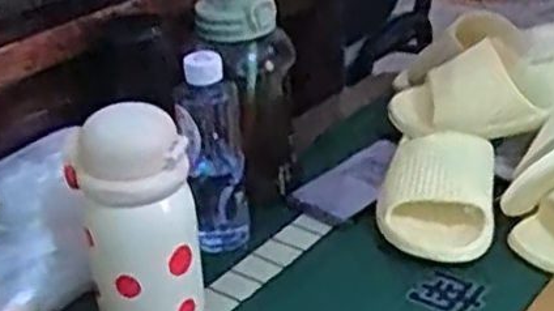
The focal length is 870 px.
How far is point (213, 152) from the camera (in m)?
0.78
